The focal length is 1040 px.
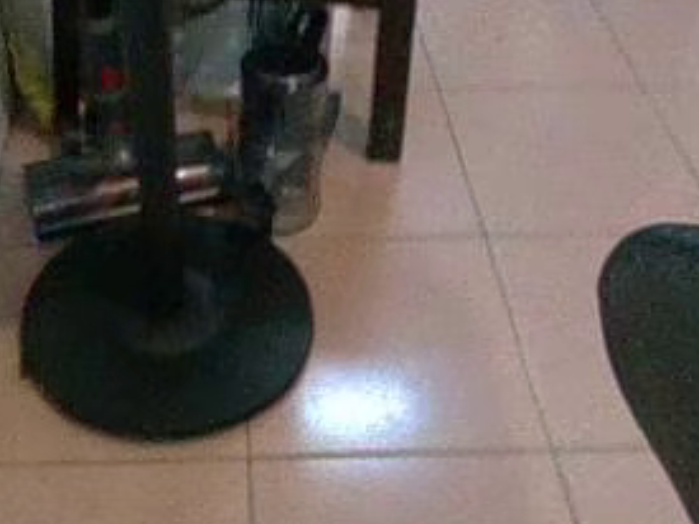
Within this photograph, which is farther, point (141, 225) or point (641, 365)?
point (141, 225)

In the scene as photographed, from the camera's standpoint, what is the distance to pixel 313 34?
1.050 m

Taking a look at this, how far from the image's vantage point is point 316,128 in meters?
1.026

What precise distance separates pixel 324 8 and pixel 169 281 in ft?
1.106

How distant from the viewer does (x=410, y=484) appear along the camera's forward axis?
3.011ft

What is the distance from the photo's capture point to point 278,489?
0.901 metres

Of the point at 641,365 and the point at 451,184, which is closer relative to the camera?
the point at 641,365

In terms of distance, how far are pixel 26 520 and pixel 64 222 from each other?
31.0 centimetres

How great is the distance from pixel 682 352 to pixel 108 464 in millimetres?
849

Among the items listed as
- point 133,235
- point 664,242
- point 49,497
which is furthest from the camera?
point 133,235

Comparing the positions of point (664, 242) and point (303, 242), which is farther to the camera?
point (303, 242)

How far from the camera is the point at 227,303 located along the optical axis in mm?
989

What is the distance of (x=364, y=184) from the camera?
1151 millimetres

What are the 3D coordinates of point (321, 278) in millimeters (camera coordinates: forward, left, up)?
(1053, 30, -15)

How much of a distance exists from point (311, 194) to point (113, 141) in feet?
0.717

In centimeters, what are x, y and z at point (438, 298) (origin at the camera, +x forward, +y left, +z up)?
(105.0, -8.6, -3.5)

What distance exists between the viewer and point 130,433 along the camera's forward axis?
900 millimetres

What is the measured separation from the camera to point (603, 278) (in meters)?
0.111

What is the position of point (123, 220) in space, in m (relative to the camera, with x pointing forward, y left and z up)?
(1.047, 0.234, 0.044)

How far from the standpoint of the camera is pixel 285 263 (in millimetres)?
1029

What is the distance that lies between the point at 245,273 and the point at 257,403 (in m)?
0.145

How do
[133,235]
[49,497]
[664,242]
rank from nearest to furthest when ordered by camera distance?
[664,242], [49,497], [133,235]

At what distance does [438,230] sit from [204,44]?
33.5 centimetres
